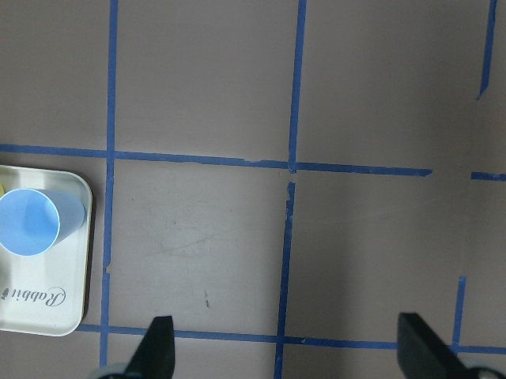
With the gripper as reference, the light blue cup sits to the left.
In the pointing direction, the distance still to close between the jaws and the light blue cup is 30.9 cm.
